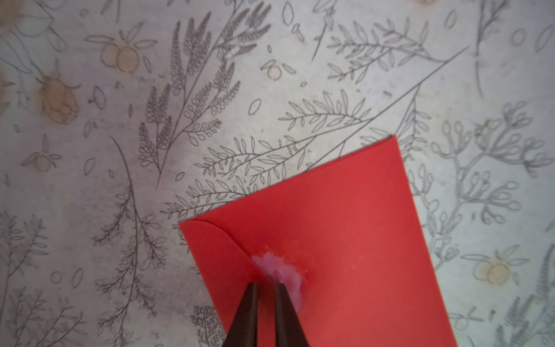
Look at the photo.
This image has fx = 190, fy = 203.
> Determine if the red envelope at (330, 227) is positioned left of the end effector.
No.
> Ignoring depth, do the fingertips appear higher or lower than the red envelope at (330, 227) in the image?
In the image, the fingertips appear lower than the red envelope at (330, 227).
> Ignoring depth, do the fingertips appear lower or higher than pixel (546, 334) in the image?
The fingertips are higher in the image.
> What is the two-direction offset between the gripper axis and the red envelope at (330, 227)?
Move 0.028 m right and 0.028 m up.
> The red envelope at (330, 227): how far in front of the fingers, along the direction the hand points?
I'd say 0.010 m.
